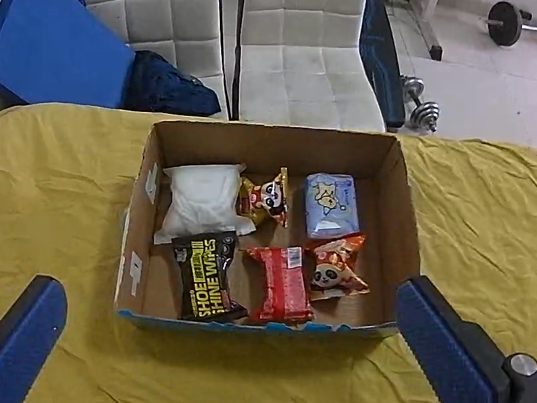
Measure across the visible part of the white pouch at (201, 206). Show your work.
Actual size ~ 9.5 cm
Endpoints: (197, 165), (205, 233)
Size in pixels = sqrt((205 - 197)**2 + (233 - 165)**2) = 68 px
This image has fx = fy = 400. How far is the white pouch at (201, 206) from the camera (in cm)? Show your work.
Depth = focal length * actual size / size in pixels = 400 * 9.5 / 68 = 55.9 cm
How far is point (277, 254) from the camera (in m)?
0.516
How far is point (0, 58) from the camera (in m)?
0.650
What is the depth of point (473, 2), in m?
2.216
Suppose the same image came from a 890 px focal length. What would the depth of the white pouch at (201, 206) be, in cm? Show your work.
Depth = focal length * actual size / size in pixels = 890 * 9.5 / 68 = 124.3 cm
